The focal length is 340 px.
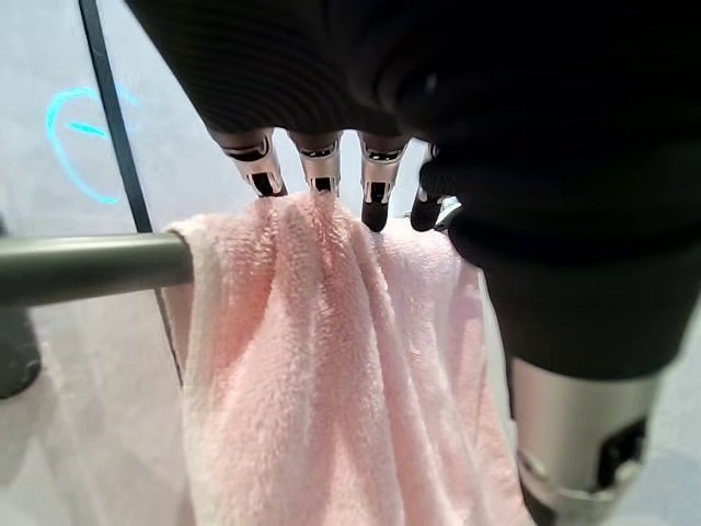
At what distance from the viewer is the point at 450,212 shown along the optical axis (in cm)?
19.5

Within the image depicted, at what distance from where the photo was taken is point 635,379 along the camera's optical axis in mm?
79

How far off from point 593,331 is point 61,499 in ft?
0.703

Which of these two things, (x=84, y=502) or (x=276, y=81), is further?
(x=84, y=502)

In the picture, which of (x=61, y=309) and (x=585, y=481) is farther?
(x=61, y=309)

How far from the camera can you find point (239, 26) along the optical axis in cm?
6.9

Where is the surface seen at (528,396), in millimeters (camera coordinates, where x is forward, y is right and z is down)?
(95, 47, 31)

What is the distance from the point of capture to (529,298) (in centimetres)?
7.8

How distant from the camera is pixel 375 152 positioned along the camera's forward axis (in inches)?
4.94

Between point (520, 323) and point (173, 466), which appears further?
point (173, 466)

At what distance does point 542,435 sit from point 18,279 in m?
0.148

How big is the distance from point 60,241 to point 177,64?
0.064 metres

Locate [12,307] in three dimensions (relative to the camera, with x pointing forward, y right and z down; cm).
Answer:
(9.3, -9.5, 0.7)

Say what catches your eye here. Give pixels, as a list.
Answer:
- towel bar [88, 267]

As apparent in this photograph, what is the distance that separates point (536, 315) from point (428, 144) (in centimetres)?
4.6

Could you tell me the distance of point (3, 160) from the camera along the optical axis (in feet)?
0.574

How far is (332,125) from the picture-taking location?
0.299 ft

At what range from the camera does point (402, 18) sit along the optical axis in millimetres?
53
